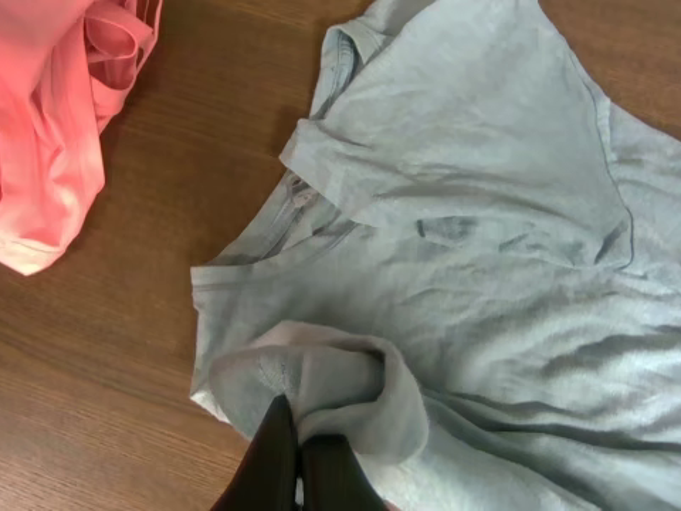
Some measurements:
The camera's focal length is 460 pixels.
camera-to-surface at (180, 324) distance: 11 inches.
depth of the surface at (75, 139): 11 inches.
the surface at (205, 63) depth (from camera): 12 inches.
